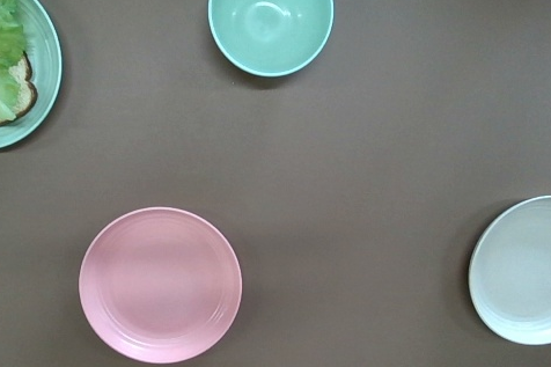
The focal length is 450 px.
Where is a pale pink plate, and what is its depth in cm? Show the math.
Location: (160, 284)
Edges: (79, 285), (242, 285)
Apparent span = 242 − 79 = 163 px
True span ≈ 20.1 cm
Depth = focal length × true span ÷ apparent span = 450 × 20.1 ÷ 163 = 55.5 cm
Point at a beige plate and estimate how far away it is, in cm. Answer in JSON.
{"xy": [527, 270], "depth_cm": 58.5}
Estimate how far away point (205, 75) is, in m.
0.537
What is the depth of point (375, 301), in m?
0.587
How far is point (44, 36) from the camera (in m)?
0.513
